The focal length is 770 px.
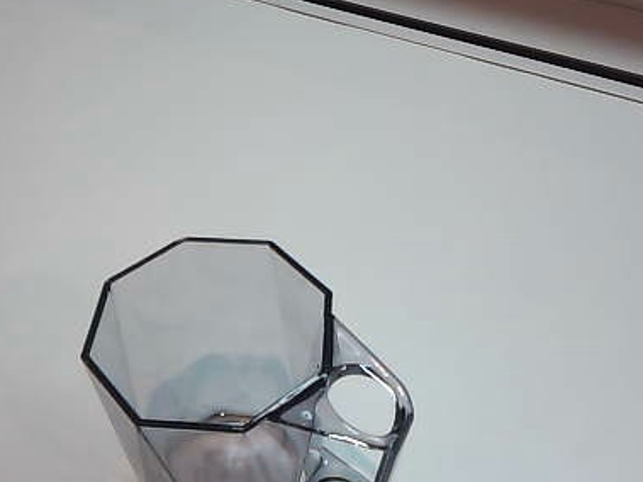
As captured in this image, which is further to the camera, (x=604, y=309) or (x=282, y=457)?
(x=604, y=309)

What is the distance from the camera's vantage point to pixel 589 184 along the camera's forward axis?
1.468 feet

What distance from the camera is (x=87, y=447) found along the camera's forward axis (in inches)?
12.60

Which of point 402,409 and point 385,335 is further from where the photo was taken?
point 385,335

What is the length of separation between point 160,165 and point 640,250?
0.265 m

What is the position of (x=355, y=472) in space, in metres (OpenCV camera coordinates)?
(0.013, 0.092, 0.304)

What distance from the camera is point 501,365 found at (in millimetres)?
358

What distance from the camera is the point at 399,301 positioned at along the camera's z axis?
38.3 cm

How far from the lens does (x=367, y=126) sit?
48.0 cm

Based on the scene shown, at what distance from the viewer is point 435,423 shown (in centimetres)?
33.5

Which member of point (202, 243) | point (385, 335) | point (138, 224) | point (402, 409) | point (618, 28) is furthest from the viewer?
point (618, 28)

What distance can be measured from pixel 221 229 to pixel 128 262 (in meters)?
0.053

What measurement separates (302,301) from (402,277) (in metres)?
0.136

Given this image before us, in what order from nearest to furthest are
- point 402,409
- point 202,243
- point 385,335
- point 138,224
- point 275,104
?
point 402,409, point 202,243, point 385,335, point 138,224, point 275,104

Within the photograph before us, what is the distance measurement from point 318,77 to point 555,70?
15.4 cm

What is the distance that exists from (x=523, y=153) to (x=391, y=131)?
3.06 inches

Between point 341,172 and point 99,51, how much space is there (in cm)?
20.6

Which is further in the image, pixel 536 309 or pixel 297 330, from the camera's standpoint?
pixel 536 309

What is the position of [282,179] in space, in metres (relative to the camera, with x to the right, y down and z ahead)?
(-0.023, -0.036, 0.445)

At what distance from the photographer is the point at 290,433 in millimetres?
239

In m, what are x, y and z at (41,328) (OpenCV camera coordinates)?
(-0.136, 0.042, 0.364)

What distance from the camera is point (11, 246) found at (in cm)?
40.1

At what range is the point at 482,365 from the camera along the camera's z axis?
0.358 meters
